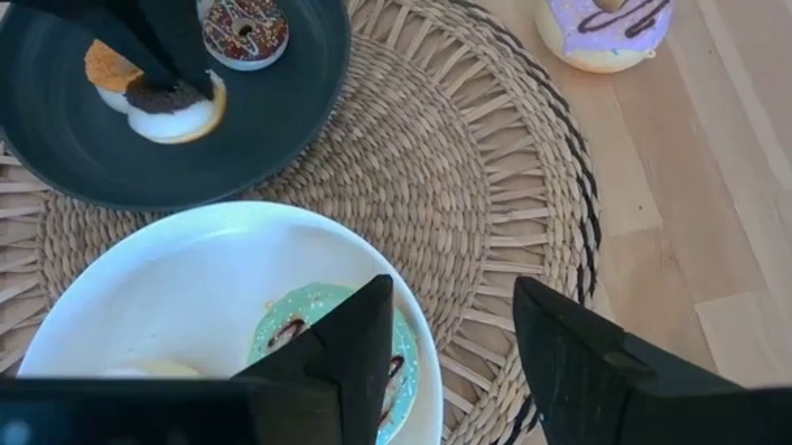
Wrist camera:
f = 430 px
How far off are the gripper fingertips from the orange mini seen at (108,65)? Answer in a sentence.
The gap from the gripper tips to the orange mini seen at (108,65) is around 24.3 cm.
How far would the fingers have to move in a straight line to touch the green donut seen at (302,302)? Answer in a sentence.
Distance from the claw tips to the green donut seen at (302,302) is estimated at 10.8 cm.
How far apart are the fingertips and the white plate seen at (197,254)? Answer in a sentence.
The distance from the fingertips to the white plate seen at (197,254) is 17.5 cm.
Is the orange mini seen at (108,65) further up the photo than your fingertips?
Yes.
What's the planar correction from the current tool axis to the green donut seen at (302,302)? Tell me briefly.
It's 6.3 cm to the left and 4.4 cm down.
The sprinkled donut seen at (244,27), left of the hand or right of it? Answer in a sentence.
Relative to the gripper, the sprinkled donut seen at (244,27) is on the left.
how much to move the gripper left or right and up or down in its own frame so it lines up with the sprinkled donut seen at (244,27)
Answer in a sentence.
Move the gripper 11.1 cm to the left and 8.1 cm up.
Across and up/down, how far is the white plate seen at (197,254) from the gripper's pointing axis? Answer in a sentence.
The gripper should go 12.8 cm to the left and 3.5 cm down.
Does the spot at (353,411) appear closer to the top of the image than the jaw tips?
No.
